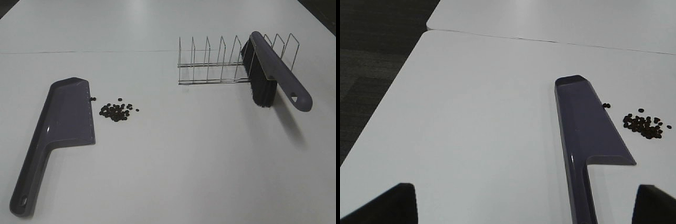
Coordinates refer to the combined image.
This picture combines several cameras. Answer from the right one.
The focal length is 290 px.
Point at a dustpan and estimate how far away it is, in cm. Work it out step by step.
Location: (584, 141)
Opposite edges: (565, 167), (632, 158)
Span in pixels = sqrt((632 - 565)**2 + (167 - 158)**2) = 68 px
Actual span ~ 10.5 cm
Distance from the camera = focal length * actual span / span in pixels = 290 * 10.5 / 68 = 44.8 cm
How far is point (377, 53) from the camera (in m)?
1.830
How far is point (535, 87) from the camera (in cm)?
53.8
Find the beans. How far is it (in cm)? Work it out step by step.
Location: (644, 125)
Opposite edges: (624, 124), (661, 129)
Span in pixels = sqrt((661 - 624)**2 + (129 - 124)**2) = 37 px
Actual span ~ 6.3 cm
Distance from the camera = focal length * actual span / span in pixels = 290 * 6.3 / 37 = 49.4 cm
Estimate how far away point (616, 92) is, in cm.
54.3
